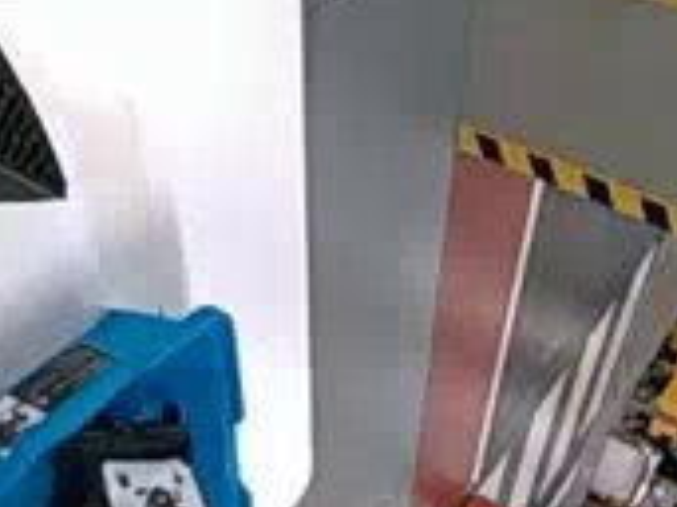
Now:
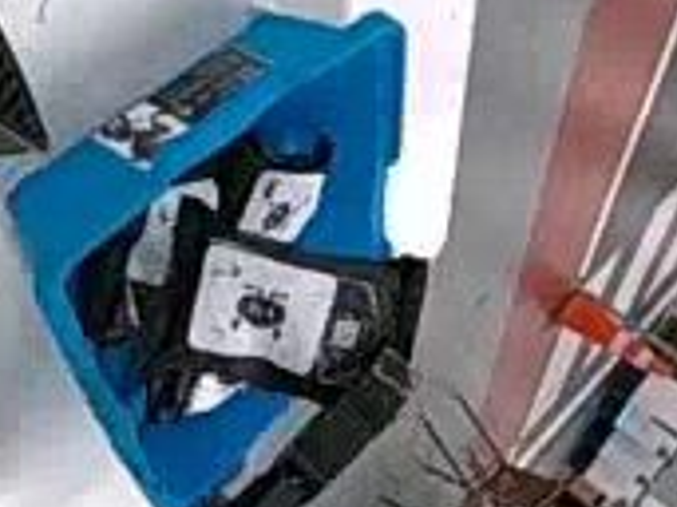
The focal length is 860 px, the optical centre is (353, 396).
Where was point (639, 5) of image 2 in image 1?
[487, 240]
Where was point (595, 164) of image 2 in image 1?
[470, 377]
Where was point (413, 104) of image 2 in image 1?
[261, 364]
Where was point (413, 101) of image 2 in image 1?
[261, 361]
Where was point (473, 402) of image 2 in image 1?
out of view
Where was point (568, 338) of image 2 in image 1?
out of view
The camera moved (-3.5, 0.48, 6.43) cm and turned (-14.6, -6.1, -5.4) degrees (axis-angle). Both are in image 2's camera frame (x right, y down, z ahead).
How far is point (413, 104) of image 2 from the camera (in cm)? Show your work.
In image 1: (261, 364)
Lens distortion: small
Corrected for the turn = (261, 364) rotated by (14.6, 6.1, 5.4) degrees = (365, 134)
Shift in x = 365 − 413 = -48 px
Pixels from centre = 365 − 353 = 12 px
Depth = (focal length × move right − pixels from centre × move ahead) ÷ shift = (860 × (-3.5) − 12 × 6.43) ÷ (-48) = (-3010 − 77.16) ÷ (-48) = -3087.16 ÷ (-48) = 64.3 cm
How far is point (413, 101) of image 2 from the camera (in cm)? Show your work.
In image 1: (261, 361)
Lens distortion: small
Corrected for the turn = (261, 361) rotated by (14.6, 6.1, 5.4) degrees = (366, 131)
Shift in x = 366 − 413 = -47 px
Pixels from centre = 366 − 353 = 13 px
Depth = (focal length × move right − pixels from centre × move ahead) ÷ shift = (860 × (-3.5) − 13 × 6.43) ÷ (-47) = (-3010 − 83.59) ÷ (-47) = -3093.59 ÷ (-47) = 65.8 cm
